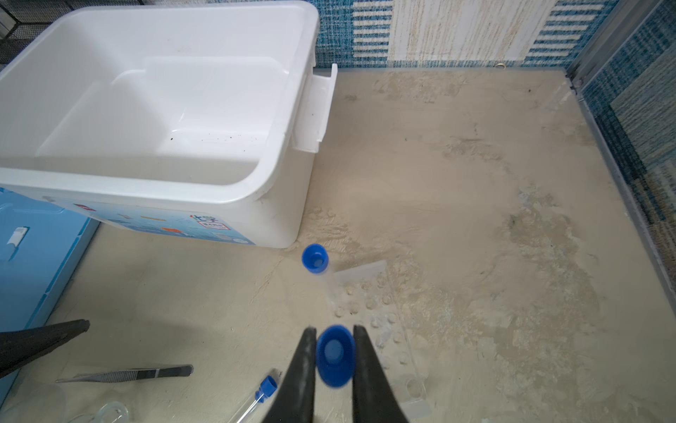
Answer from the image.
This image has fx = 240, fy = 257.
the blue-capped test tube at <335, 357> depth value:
77 millimetres
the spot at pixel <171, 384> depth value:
264 millimetres
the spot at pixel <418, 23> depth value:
426 millimetres
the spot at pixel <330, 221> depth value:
332 millimetres
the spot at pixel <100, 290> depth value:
318 millimetres
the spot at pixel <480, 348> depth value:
254 millimetres
